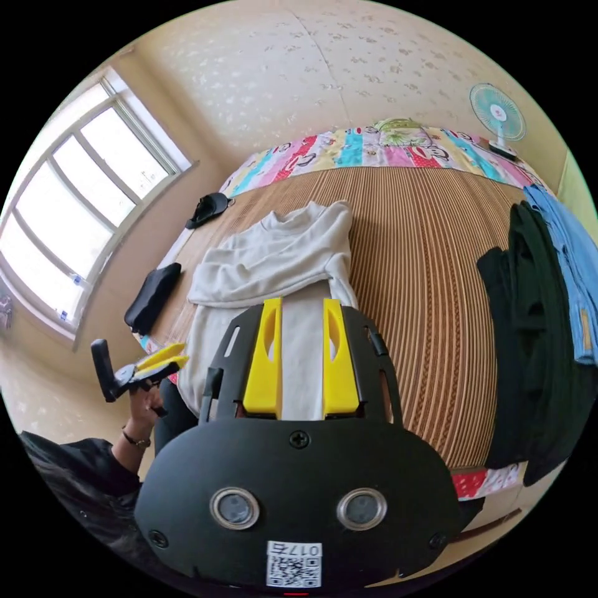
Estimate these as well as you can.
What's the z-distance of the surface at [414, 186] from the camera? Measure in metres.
0.371
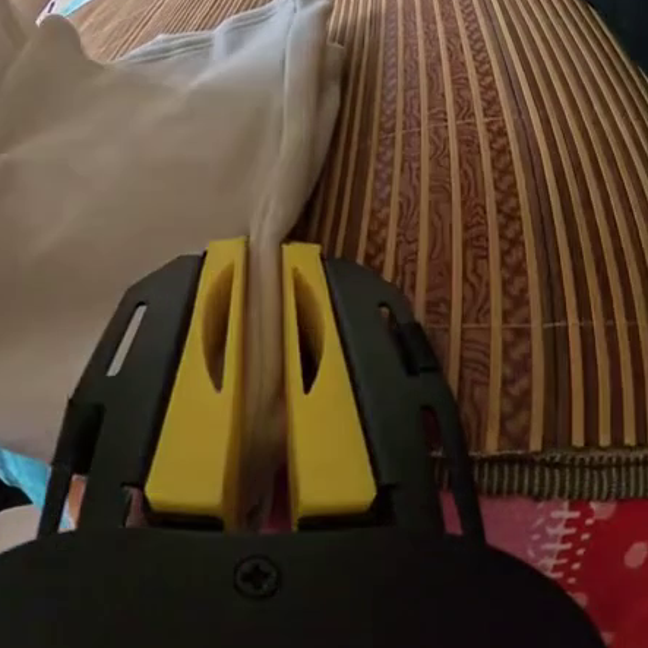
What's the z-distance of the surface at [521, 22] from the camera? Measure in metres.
0.172
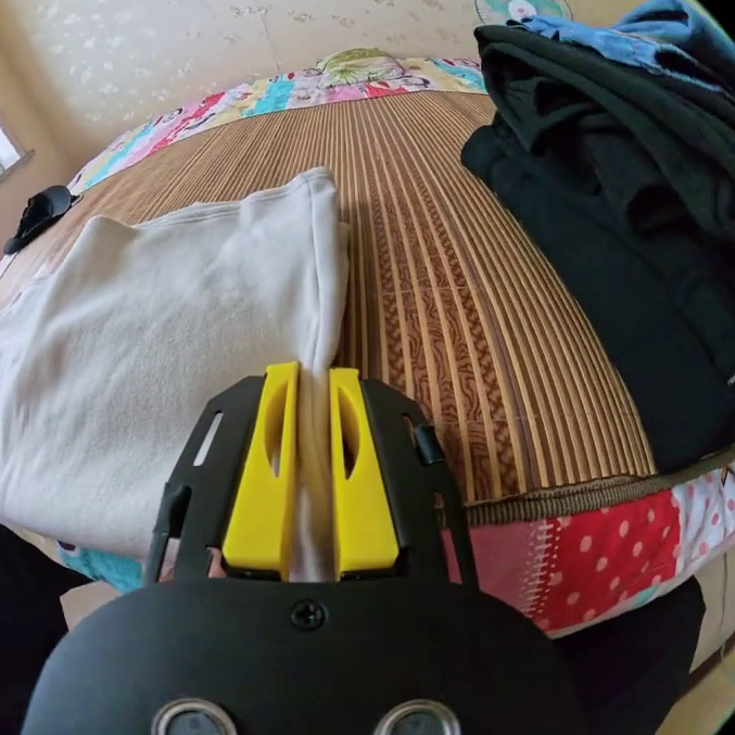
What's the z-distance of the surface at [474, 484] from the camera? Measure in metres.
0.129
